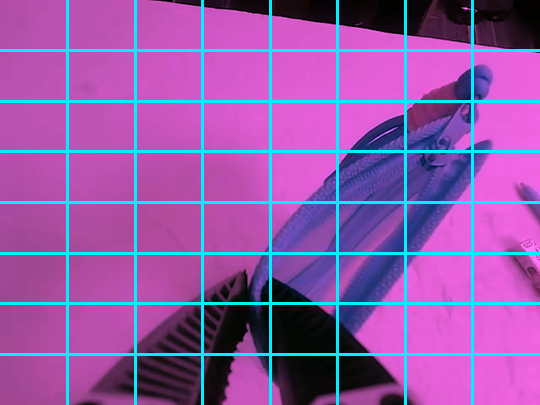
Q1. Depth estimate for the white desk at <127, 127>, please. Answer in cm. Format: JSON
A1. {"answer_cm": 39.8}

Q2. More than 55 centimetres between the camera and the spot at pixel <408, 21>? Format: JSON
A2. {"answer": true}

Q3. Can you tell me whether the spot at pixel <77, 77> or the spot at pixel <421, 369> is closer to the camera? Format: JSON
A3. {"answer": "spot at pixel <421, 369>"}

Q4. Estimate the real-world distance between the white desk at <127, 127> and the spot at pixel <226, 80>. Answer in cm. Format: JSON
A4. {"answer_cm": 11.8}

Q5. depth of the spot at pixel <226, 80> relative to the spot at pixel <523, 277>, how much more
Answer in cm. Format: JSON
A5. {"answer_cm": 8.1}

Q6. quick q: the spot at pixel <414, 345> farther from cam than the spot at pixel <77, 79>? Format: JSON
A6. {"answer": false}

